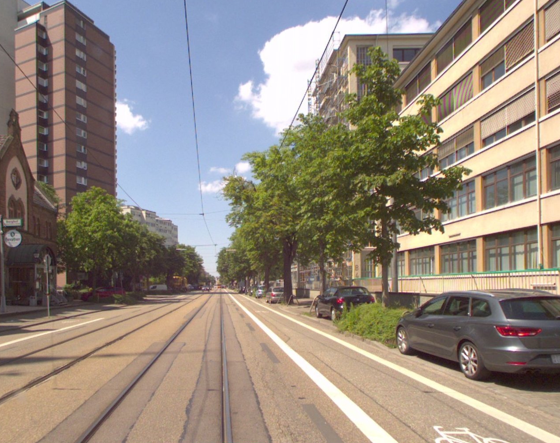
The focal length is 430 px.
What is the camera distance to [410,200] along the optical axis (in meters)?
12.8

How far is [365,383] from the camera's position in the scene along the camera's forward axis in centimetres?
649

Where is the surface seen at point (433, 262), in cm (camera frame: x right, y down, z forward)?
(1288, 374, 3927)

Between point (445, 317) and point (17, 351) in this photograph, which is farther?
point (17, 351)

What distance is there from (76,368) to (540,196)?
87.5ft

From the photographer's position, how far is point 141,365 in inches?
299

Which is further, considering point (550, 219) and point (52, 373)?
point (550, 219)

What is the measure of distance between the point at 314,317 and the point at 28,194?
24.4 meters

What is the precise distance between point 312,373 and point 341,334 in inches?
277

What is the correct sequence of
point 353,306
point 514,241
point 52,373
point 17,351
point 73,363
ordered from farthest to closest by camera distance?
point 514,241, point 353,306, point 17,351, point 73,363, point 52,373

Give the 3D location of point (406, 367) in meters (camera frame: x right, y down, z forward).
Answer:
(2.33, 2.73, 8.21)

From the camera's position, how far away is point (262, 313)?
2268 cm

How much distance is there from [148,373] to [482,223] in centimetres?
2972

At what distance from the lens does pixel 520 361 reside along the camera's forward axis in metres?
6.61

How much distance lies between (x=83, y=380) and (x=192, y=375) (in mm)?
1785

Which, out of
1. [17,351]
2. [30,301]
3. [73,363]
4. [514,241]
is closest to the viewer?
[73,363]

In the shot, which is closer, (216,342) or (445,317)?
(445,317)

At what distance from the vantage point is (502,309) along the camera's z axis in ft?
23.3

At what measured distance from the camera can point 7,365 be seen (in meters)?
7.29

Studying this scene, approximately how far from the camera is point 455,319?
7964mm

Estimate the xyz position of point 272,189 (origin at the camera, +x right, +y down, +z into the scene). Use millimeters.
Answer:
(-572, -1505, 22015)

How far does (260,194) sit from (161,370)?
26.5 metres

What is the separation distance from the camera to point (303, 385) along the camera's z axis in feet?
20.4
